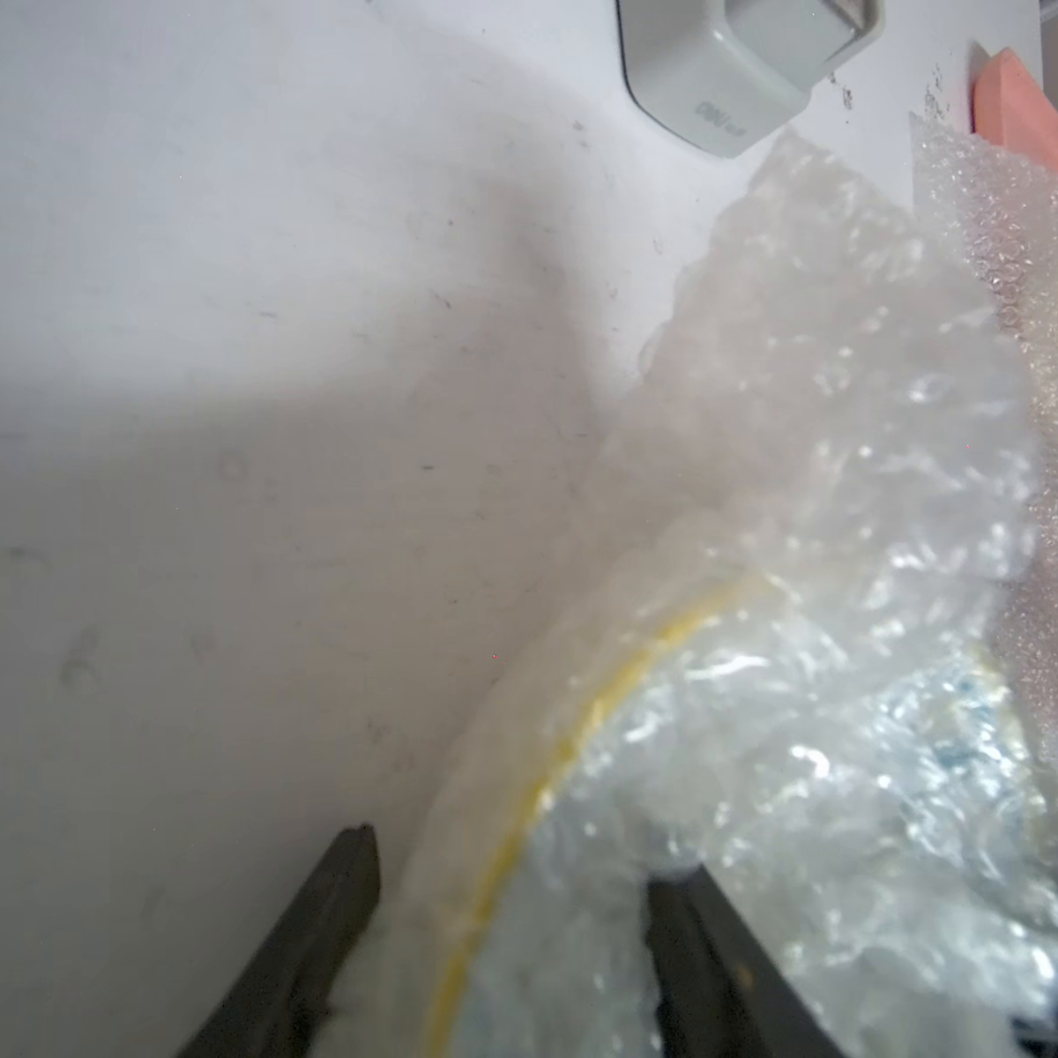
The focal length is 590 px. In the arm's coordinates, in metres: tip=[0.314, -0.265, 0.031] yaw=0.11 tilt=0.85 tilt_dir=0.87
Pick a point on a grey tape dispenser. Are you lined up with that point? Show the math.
Grey tape dispenser: pixel (739, 73)
Going straight down, the gripper lands at: (441, 819)
Error right in the image: about 0.063 m
Error up in the image: about 0.150 m
Image right, in the arm's axes = (cos(yaw), sin(yaw)) = (cos(0.11), sin(0.11)) = (0.994, 0.110)
Image up, in the arm's axes = (-sin(yaw), cos(yaw)) = (-0.110, 0.994)
Move = error right * image right + error up * image up = 0.063 * (0.994, 0.110) + 0.150 * (-0.110, 0.994) = (0.046, 0.156) m
Target = tip + move = (0.314, -0.265) + (0.046, 0.156) = (0.360, -0.109) m
Length of the move = sqrt(0.046^2 + 0.156^2) = 0.163 m
Lined up (within 0.02 m)? 0.163 >= 0.02, so no
